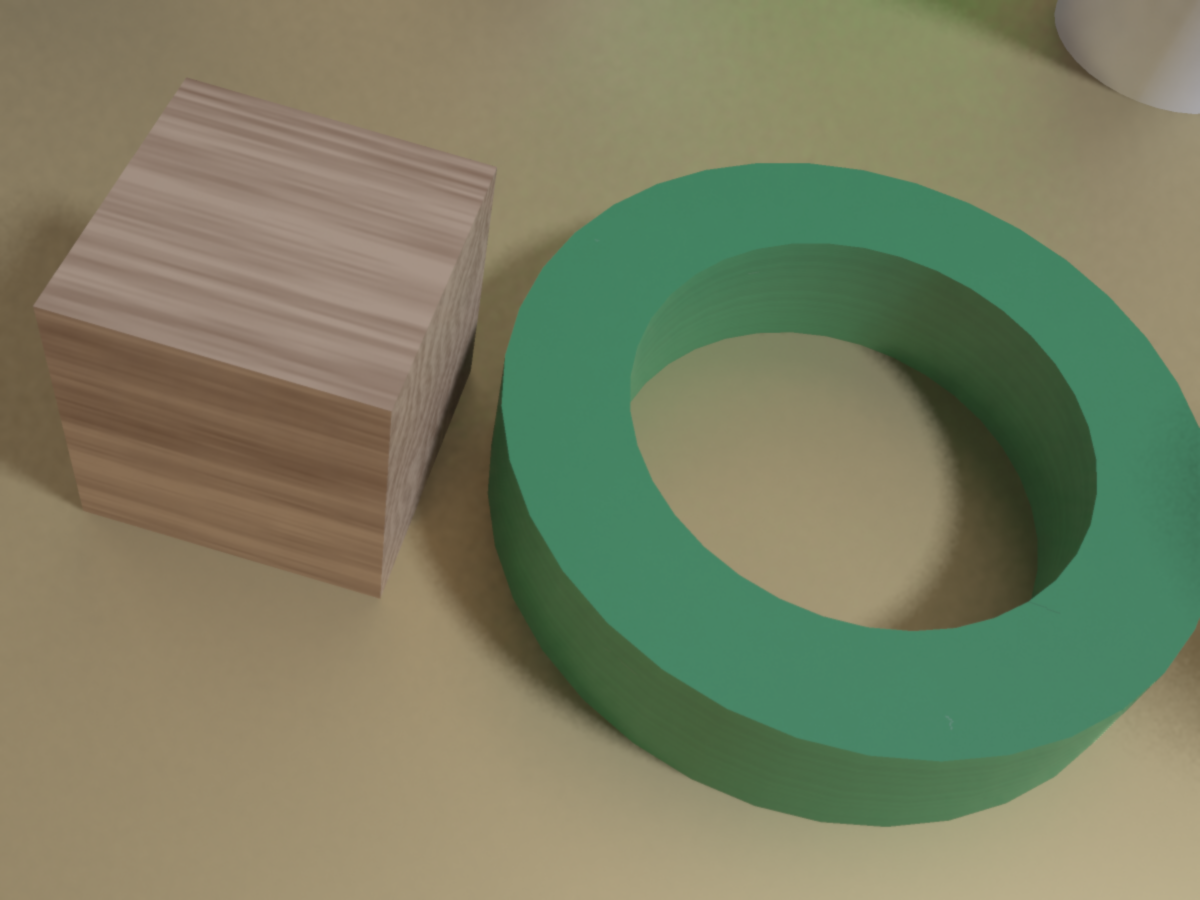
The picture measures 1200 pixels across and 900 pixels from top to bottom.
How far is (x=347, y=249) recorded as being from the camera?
0.201 meters

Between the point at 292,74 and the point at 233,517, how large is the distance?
11.4 centimetres

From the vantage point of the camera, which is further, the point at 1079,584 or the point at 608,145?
the point at 608,145

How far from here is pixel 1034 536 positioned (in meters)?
0.251

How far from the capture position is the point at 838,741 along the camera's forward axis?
0.642 ft

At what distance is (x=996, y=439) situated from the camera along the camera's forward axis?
26.3 centimetres

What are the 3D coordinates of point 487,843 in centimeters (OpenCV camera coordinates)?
(-1.6, 5.6, 20.5)

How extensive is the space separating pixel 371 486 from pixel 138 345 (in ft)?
0.119

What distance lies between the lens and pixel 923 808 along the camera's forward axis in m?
0.211

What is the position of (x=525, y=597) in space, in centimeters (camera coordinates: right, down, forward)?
(-1.1, 2.3, 22.3)

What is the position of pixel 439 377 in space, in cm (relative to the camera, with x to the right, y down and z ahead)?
(-2.4, -1.1, 21.9)

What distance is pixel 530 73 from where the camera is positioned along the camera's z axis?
302 millimetres

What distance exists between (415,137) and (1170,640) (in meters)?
0.167

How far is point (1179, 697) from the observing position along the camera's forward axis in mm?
237

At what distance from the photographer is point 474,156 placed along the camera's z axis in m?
0.285

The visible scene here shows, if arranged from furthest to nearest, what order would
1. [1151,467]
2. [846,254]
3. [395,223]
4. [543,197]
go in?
[543,197]
[846,254]
[1151,467]
[395,223]

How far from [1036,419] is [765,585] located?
5.7 centimetres

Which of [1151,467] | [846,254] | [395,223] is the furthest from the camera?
[846,254]

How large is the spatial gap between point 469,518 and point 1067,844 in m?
0.105

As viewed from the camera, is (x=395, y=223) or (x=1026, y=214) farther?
(x=1026, y=214)

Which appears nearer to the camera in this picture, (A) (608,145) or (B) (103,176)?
(B) (103,176)

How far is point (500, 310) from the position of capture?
26.3cm

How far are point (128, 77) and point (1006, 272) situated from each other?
0.562 ft
